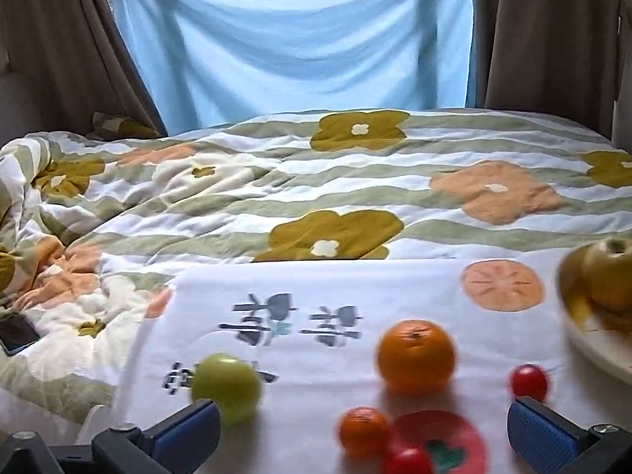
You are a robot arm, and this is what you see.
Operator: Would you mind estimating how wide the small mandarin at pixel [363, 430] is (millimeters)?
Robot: roughly 34 mm
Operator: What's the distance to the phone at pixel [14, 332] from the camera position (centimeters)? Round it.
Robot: roughly 69 cm
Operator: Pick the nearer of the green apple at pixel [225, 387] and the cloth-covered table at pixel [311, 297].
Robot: the green apple
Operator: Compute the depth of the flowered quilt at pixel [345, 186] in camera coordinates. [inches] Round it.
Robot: roughly 39 in
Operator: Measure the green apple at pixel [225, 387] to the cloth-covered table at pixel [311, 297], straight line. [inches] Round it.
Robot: roughly 6 in
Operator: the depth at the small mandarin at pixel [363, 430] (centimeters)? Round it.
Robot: roughly 30 cm
